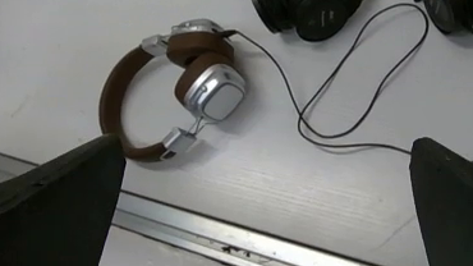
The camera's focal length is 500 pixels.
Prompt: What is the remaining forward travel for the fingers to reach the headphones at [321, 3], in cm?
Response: 33.7 centimeters

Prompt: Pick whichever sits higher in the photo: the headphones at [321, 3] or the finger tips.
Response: the headphones at [321, 3]

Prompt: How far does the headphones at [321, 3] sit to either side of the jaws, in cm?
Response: right 4.5 centimeters

